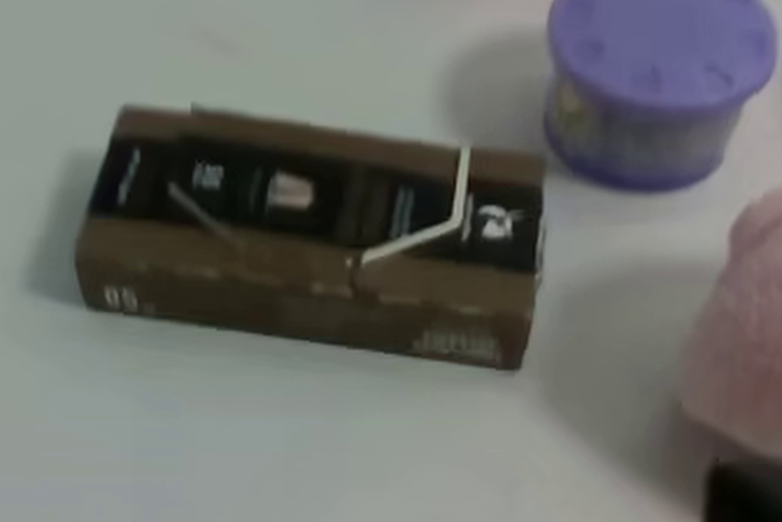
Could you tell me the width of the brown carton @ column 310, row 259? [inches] Looks like 3.0 in.
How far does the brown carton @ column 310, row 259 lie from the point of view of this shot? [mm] Maybe 473 mm.
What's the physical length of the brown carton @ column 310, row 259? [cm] It comes to about 15.5 cm.
